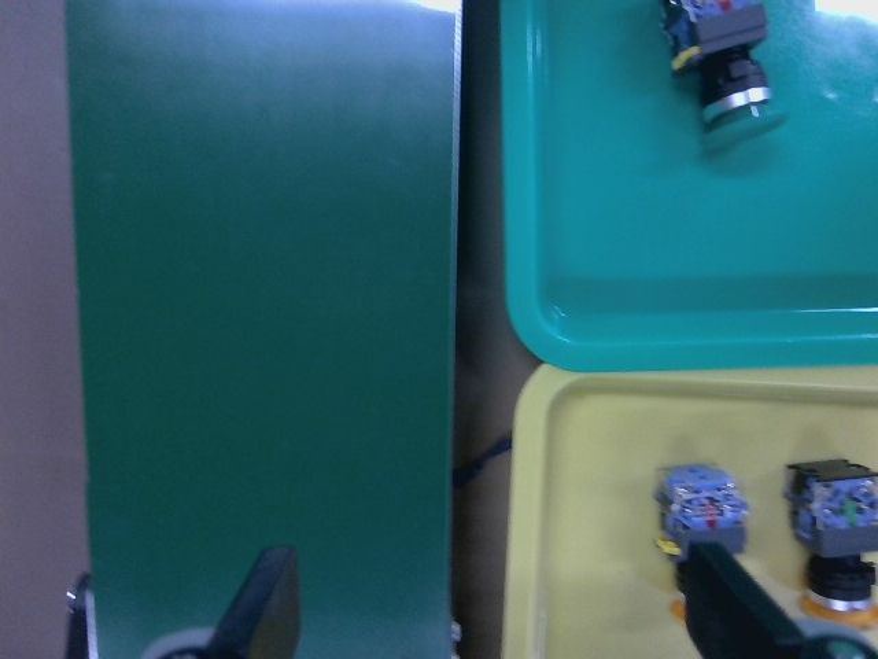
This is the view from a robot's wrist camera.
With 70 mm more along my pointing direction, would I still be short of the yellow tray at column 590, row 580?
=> Yes
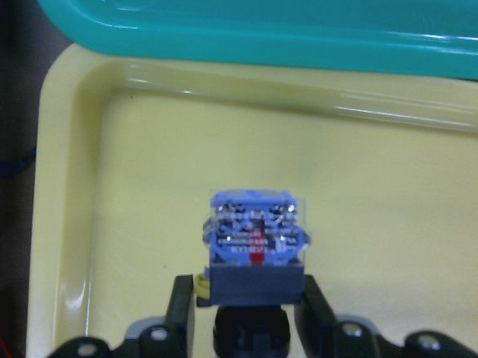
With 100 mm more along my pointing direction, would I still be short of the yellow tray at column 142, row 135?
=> No
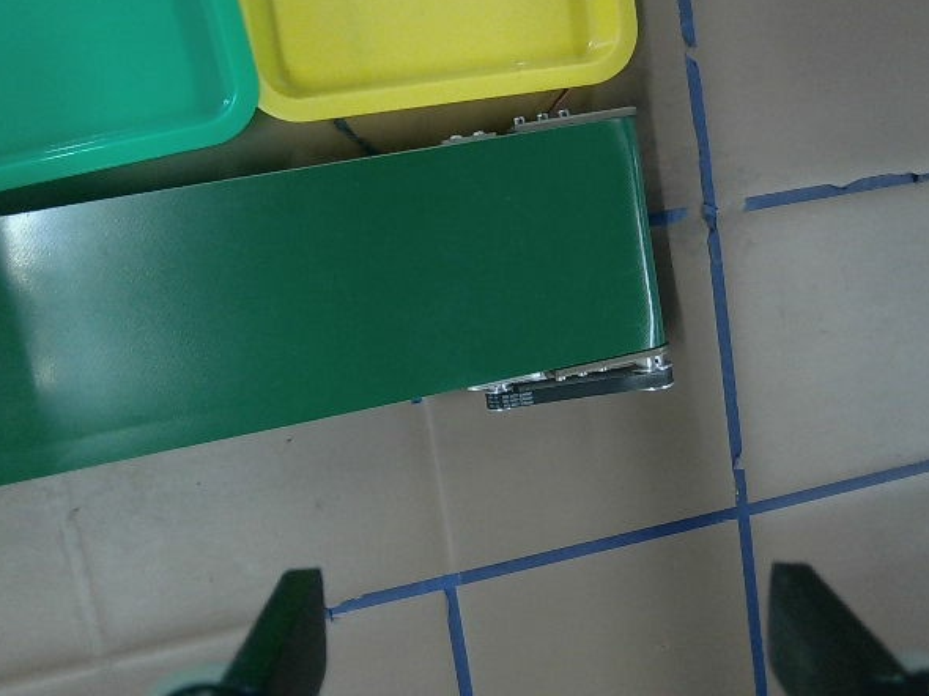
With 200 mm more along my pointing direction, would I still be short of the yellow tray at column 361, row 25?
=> Yes
